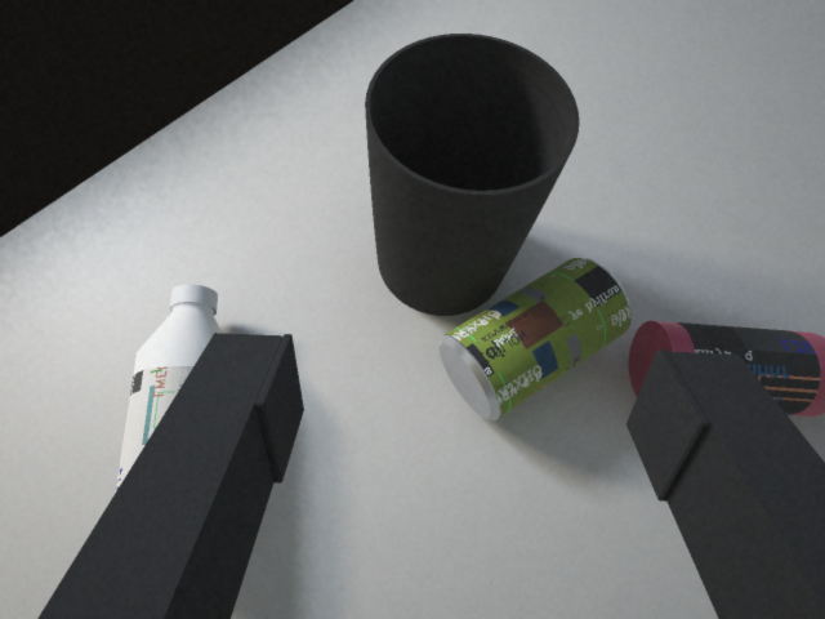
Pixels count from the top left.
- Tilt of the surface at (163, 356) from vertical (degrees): 84
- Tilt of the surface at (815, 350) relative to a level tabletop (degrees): 14
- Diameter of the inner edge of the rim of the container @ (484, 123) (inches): 4.3
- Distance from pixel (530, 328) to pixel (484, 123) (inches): 5.7
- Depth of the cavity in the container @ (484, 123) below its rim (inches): 6.1
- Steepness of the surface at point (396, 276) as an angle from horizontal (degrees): 88
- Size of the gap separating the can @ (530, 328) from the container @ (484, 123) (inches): 0.5
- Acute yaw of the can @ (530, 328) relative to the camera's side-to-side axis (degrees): 33
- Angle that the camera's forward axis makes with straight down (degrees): 24
